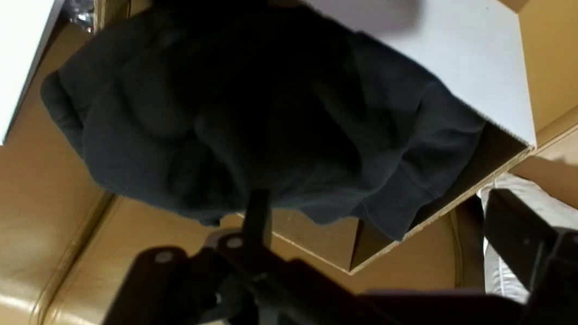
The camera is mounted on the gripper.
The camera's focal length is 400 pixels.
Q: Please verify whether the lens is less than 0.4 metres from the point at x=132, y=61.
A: Yes.
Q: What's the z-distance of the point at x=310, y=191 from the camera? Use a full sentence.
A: The estimated depth of the point at x=310, y=191 from the camera is 0.295 metres.
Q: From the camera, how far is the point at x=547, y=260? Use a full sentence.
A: From where the picture was taken, the point at x=547, y=260 is about 0.097 metres away.
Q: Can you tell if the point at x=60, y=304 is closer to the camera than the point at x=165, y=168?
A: No.
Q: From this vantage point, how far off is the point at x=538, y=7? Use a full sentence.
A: The camera is separated from the point at x=538, y=7 by 0.520 metres.
